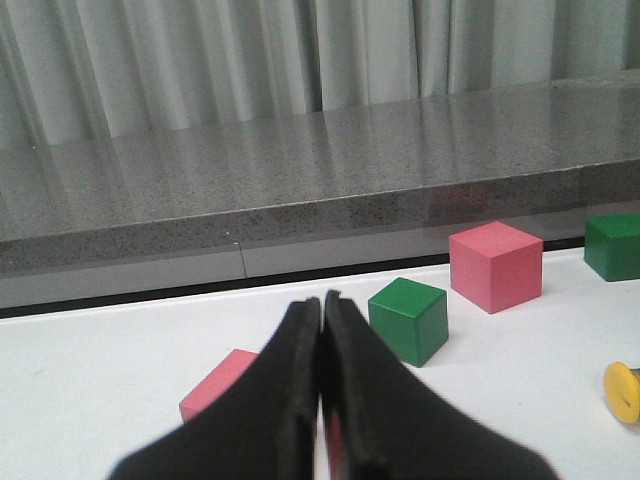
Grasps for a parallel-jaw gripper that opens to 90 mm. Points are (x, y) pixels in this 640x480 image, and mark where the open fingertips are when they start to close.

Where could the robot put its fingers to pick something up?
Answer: [[362, 337], [454, 312]]

